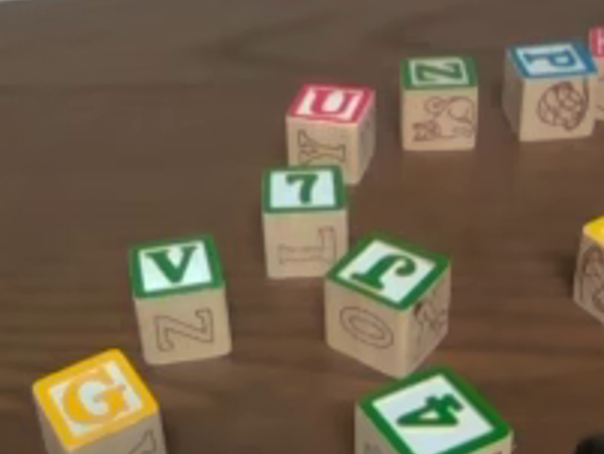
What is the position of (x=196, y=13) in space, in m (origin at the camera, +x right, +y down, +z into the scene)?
(-0.061, -0.124, 0.565)

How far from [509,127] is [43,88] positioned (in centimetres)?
23.1

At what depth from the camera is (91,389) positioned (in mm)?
291

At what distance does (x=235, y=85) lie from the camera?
1.629ft

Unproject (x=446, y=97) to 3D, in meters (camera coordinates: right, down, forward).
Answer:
(0.057, -0.054, 0.425)

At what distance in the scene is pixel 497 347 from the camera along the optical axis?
0.346 meters

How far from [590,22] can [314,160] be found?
0.192 meters

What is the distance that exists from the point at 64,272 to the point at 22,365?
0.051 m

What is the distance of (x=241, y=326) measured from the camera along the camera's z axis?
0.356 meters

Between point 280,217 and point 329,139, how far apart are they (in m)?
0.065

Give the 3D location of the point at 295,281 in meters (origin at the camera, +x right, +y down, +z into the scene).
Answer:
(-0.004, 0.020, 0.375)

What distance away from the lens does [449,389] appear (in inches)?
11.45

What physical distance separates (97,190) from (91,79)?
10.4 cm

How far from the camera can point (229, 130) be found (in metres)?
0.462

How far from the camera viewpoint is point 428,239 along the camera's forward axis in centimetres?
39.4

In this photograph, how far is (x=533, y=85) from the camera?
42.7cm

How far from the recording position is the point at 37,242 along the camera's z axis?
398mm
